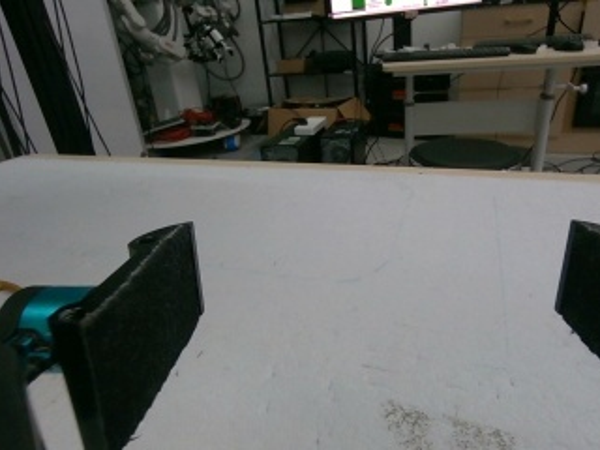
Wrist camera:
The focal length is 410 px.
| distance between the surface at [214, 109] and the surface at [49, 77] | 2.0 m |
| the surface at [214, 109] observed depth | 3.2 m |
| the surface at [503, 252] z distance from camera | 0.3 m |
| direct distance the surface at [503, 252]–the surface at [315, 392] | 0.2 m |
